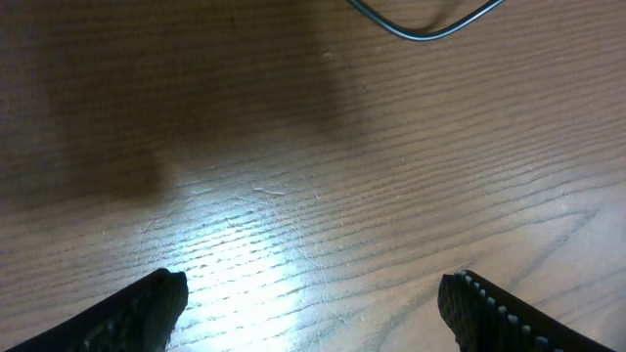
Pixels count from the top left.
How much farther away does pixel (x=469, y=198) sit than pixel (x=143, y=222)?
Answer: 5.6cm more distance.
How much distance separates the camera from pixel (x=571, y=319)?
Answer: It's roughly 24.5cm from the lens.
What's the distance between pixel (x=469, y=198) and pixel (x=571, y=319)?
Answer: Roughly 16.4cm.
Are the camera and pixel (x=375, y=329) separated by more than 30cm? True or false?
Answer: False
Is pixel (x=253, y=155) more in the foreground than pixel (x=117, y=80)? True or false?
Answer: False
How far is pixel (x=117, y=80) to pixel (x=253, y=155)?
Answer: 5.4cm or so.
